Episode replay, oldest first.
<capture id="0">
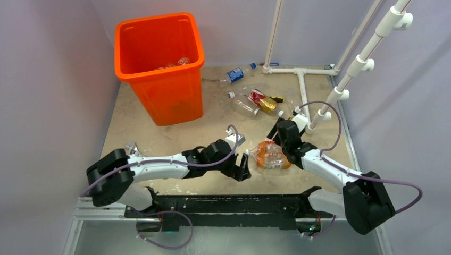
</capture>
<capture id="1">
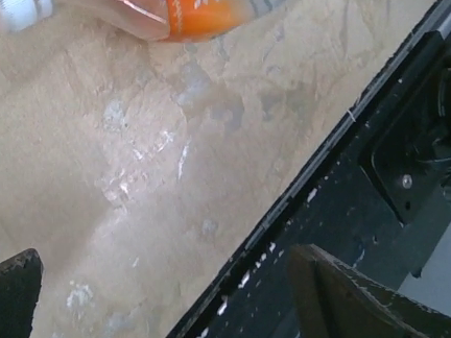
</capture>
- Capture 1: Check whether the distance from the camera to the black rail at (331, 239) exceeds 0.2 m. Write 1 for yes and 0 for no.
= 1
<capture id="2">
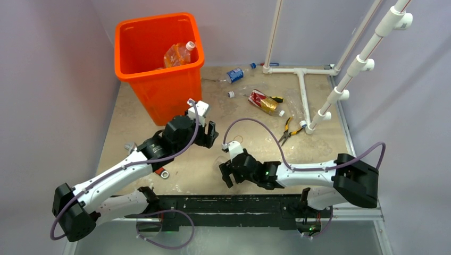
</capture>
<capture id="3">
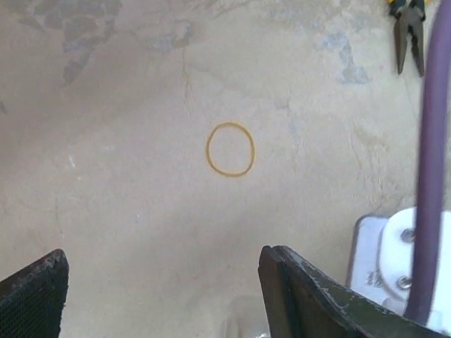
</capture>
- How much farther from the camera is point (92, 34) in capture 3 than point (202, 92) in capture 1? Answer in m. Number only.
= 0.137
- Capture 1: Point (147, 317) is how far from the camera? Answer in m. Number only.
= 0.226
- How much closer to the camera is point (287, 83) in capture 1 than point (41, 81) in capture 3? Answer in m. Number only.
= 0.082
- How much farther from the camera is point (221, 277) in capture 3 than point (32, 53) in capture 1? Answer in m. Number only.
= 0.153
